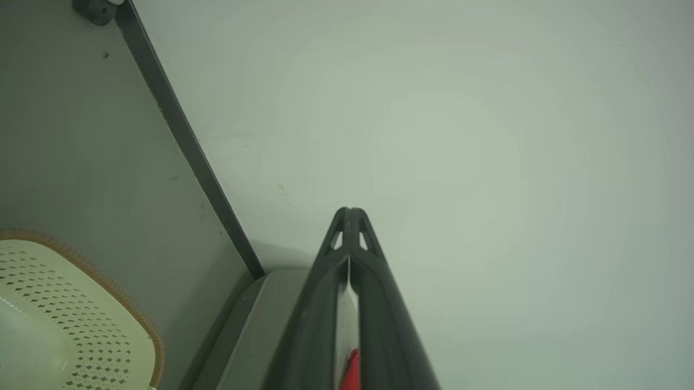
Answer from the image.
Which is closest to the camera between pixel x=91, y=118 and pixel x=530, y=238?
Pixel x=91, y=118.
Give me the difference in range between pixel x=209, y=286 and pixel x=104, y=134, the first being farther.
About 22.9 cm.
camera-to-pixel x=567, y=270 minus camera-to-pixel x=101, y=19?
About 22.5 cm.
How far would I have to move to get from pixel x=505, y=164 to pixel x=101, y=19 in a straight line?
About 80.5 cm.
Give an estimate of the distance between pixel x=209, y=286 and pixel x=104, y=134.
About 42.3 cm.
